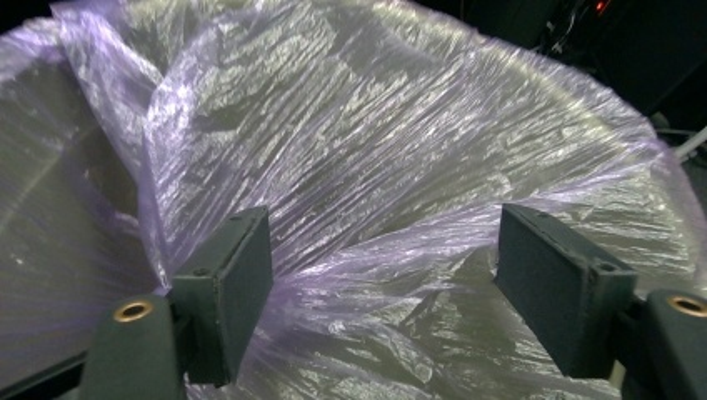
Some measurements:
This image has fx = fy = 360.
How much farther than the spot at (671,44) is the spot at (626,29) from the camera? Roughly 0.20 m.
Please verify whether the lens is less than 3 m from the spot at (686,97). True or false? True.
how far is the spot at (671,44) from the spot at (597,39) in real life Roughly 0.41 m.
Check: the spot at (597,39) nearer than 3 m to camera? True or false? True.
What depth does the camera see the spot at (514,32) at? Roughly 1.42 m.
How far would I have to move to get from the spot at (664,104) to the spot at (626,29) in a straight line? Roughly 0.36 m.
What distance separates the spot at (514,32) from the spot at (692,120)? Roughly 0.87 m.
